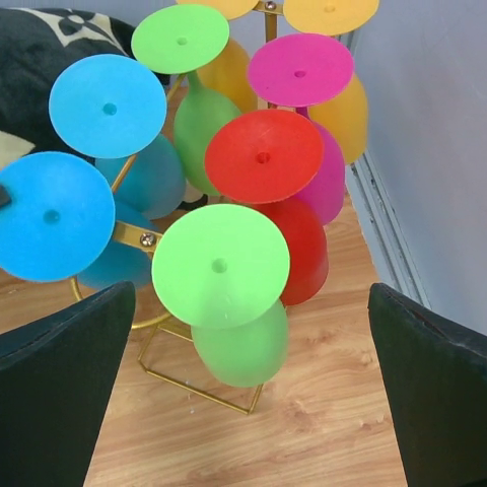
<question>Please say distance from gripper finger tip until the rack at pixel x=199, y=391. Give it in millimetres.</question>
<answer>405 mm</answer>
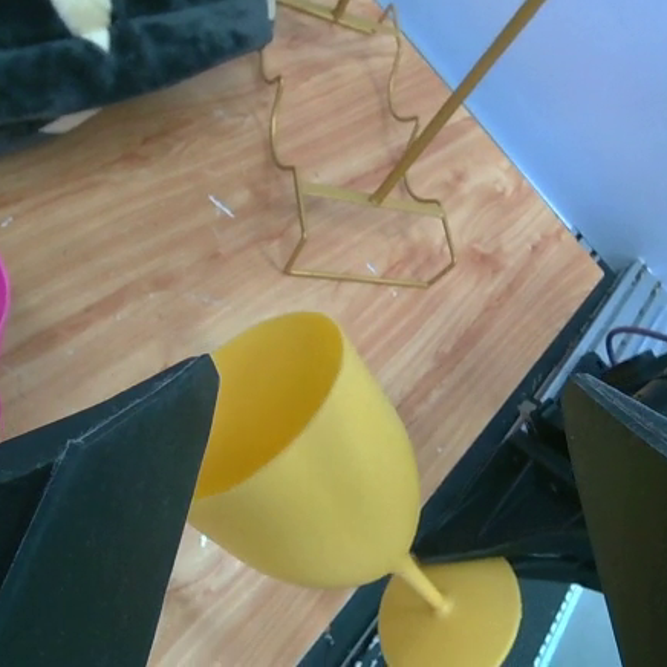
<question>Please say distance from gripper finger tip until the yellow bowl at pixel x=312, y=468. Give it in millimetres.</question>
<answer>54 mm</answer>
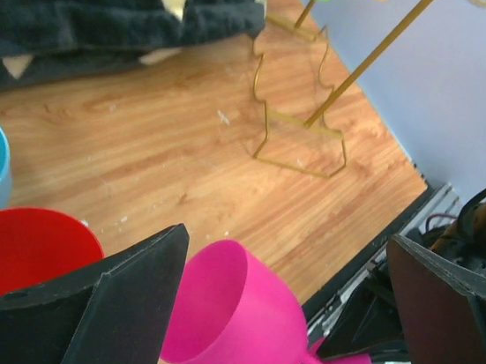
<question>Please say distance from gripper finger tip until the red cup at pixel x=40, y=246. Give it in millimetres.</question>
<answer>193 mm</answer>
